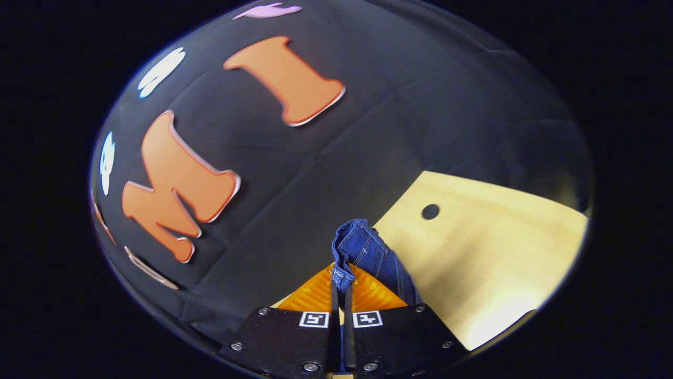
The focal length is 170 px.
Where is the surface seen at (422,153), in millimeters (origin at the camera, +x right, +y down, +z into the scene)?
(283, -149, 493)

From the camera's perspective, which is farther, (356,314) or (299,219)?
(299,219)

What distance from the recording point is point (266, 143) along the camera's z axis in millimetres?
325

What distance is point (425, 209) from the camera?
1.265 feet

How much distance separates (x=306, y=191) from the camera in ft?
1.325

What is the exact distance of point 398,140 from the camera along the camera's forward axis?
1.473 ft

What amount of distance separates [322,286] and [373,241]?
0.075 metres

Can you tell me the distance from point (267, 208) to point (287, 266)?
233 mm

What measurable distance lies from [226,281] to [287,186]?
1.444 feet

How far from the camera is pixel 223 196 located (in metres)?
0.320

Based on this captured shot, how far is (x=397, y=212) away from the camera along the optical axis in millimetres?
449

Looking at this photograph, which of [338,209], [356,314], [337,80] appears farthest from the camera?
[338,209]

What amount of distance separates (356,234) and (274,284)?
513 mm

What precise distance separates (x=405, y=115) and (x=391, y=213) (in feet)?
1.101

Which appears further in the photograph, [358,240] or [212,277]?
[212,277]

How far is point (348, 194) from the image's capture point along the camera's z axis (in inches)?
17.81

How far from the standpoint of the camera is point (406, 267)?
30.4cm

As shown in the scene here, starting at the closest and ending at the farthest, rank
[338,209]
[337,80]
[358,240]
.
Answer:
[358,240] → [337,80] → [338,209]

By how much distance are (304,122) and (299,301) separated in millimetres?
364

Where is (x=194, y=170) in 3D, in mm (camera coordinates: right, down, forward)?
(-313, -58, 267)

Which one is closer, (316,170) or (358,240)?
(358,240)

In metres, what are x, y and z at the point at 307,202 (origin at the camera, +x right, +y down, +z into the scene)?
(-0.075, 0.026, 0.415)

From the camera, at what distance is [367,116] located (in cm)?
38.8
